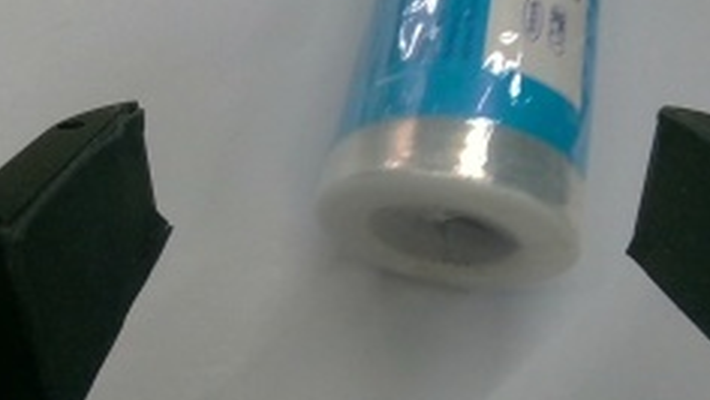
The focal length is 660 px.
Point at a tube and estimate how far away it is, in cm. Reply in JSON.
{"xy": [476, 70], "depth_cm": 13.5}
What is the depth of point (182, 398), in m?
0.155
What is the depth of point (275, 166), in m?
0.184
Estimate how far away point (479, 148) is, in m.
0.129
